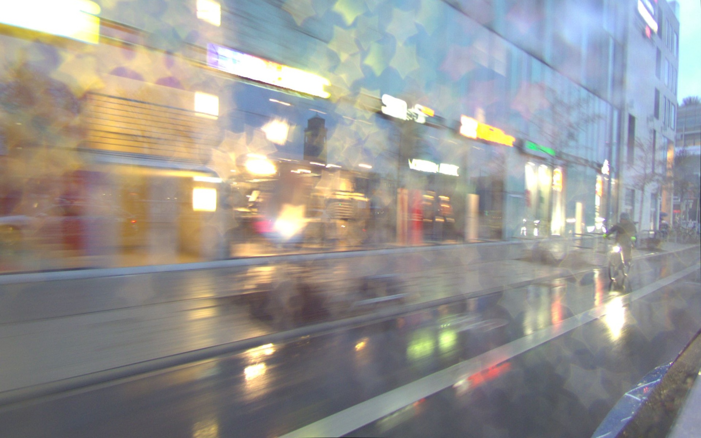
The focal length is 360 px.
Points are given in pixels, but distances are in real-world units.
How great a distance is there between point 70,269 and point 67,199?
4.21ft

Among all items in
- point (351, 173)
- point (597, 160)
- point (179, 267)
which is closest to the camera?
point (179, 267)

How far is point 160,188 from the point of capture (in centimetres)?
775

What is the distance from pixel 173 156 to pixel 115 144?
109 centimetres

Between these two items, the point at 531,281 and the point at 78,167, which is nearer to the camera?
the point at 78,167

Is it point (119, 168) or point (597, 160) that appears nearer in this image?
point (119, 168)

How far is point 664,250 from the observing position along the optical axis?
1641cm

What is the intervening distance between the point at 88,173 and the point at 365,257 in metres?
7.07

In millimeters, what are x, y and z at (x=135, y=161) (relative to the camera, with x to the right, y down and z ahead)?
(-4347, -1066, 7485)

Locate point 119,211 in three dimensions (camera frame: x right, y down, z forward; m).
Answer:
(-4.59, -0.06, 7.35)

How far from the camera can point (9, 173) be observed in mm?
6253

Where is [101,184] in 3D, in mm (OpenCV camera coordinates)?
(-4799, -570, 7119)

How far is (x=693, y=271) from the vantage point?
1031cm

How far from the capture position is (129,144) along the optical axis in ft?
24.3

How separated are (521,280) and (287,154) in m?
6.48

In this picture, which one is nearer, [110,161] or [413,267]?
[110,161]

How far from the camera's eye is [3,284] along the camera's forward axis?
6.28 m

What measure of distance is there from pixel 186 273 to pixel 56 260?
228 centimetres

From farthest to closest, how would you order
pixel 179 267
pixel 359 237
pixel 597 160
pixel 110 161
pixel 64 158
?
pixel 597 160 → pixel 359 237 → pixel 179 267 → pixel 110 161 → pixel 64 158

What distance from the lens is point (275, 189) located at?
4908 cm

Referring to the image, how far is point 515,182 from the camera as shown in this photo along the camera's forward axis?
56.6 ft

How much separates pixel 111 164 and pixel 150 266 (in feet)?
7.07

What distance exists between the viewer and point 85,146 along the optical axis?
696 cm
